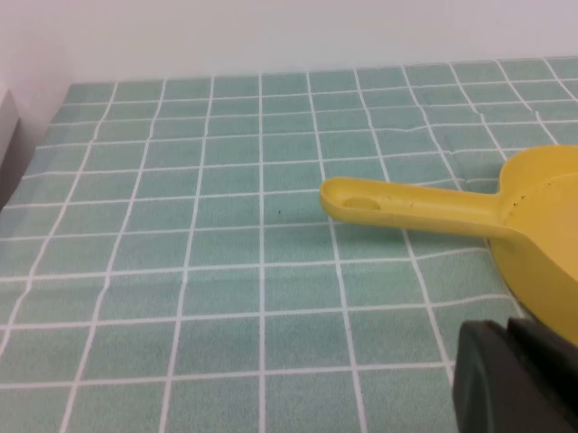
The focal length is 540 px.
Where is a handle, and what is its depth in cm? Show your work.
Location: (352, 200)
Endpoints: (321, 197), (498, 216)
Size in the image = √((498 − 321)² + (216 − 197)²) = 178 px
Actual size ≈ 10.5 cm
Distance from the camera = focal length × actual size / size in the image = 540 × 10.5 / 178 = 31.9 cm
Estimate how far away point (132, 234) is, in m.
0.38
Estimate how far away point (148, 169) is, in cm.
44.4
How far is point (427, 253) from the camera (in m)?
0.35
